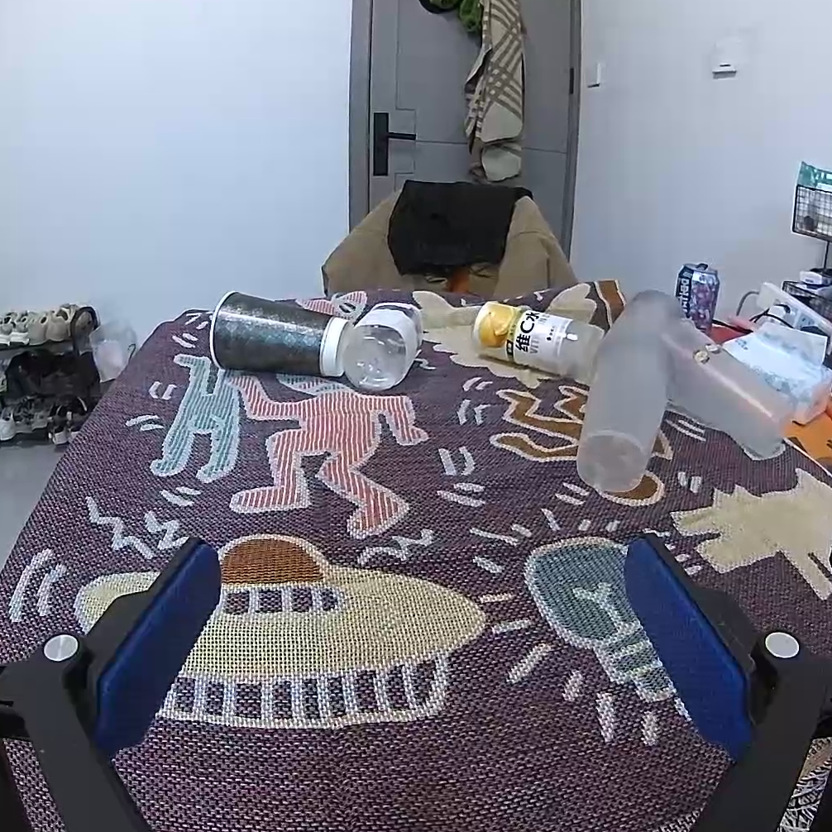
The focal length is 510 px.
- How wide must the gripper open to fit around the dark glittery cup? Use millimetres.
- 73 millimetres
- How far does the camera sit from the dark glittery cup? Use millimetres.
- 499 millimetres
